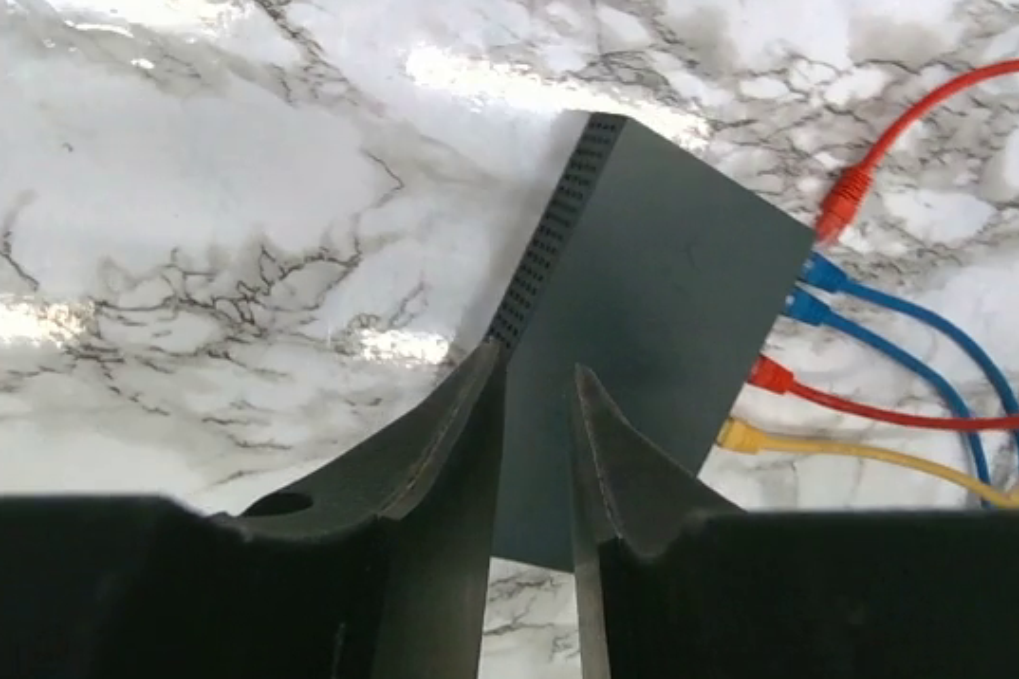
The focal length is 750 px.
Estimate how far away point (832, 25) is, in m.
0.29
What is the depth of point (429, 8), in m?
0.23
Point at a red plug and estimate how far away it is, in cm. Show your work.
Location: (851, 186)
Edge pixels: (821, 241), (862, 166)
Span in pixels = sqrt((862 - 821)^2 + (241 - 166)^2) = 85 px
Actual span: about 3.6 cm
Distance = focal length * actual span / span in pixels = 750 * 3.6 / 85 = 31.8 cm
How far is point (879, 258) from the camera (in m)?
0.34
